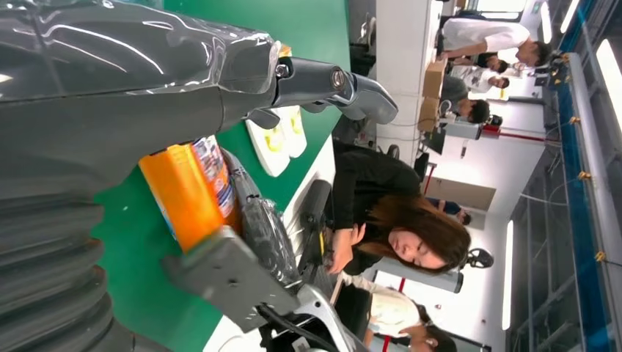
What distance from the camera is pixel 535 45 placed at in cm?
232.1

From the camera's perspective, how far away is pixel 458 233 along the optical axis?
1028mm

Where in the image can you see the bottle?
(183,193)
